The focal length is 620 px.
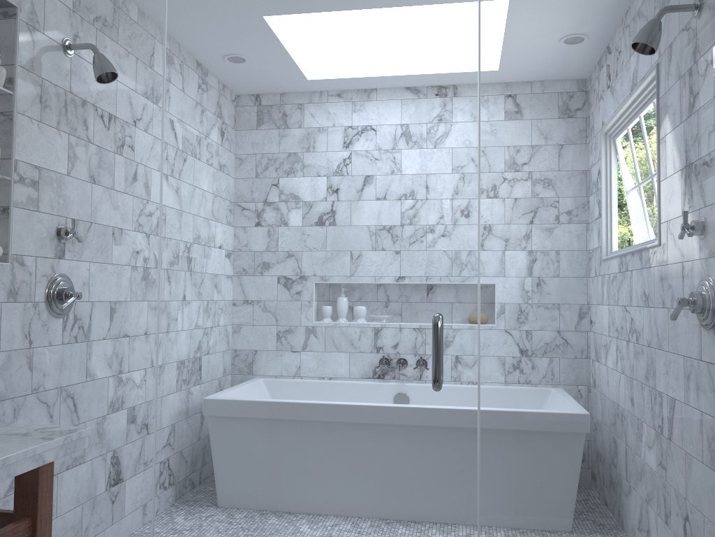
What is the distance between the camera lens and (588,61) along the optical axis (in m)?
6.22

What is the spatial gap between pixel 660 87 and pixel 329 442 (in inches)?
156

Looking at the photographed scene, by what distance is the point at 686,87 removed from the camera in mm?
4920

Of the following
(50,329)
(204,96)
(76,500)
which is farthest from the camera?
(204,96)

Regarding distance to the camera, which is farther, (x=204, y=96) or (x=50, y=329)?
(x=204, y=96)

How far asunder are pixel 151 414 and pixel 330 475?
141cm

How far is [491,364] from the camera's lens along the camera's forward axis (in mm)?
5428

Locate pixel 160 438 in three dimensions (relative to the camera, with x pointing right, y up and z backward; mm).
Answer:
(-1470, -1266, -4630)

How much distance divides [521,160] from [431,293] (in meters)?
1.66

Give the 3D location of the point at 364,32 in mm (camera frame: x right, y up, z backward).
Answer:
(70, 2502, -6575)

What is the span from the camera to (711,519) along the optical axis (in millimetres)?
3647

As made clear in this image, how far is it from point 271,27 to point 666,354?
4504 mm

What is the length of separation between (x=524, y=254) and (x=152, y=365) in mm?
3433

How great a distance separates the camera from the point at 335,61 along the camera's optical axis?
6500 millimetres

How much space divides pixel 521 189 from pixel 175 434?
3866mm

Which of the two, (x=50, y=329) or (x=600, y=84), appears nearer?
(x=50, y=329)

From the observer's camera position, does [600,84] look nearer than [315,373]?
No

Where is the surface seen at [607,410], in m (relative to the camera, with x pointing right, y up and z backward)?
(2.00, -1.13, -4.95)

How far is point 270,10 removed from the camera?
19.2ft

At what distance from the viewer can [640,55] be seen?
548 cm

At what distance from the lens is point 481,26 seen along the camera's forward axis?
6480mm

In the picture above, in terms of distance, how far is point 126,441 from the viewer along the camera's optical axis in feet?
14.4

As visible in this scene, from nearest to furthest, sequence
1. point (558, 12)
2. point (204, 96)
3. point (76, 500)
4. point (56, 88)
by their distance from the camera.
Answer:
point (76, 500)
point (56, 88)
point (558, 12)
point (204, 96)
